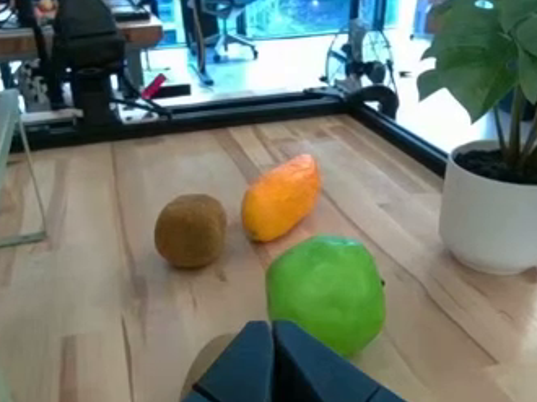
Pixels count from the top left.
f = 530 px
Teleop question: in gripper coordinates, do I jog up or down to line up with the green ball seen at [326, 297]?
down
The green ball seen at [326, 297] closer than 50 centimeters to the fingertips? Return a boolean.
true
